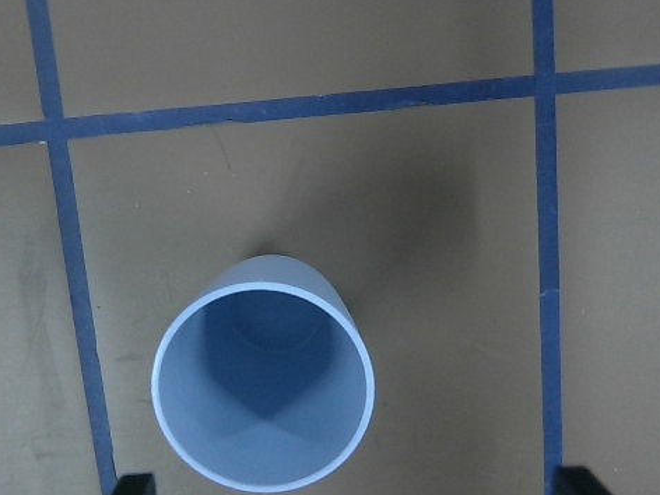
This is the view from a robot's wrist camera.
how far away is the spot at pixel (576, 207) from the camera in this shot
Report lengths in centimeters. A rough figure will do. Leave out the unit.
32
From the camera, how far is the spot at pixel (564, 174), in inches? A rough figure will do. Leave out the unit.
13
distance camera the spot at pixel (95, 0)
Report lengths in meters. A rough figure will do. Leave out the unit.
0.30
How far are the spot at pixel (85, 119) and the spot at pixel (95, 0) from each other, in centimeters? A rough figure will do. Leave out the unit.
5
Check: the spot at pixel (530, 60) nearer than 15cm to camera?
No
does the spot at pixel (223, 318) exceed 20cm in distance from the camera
Yes
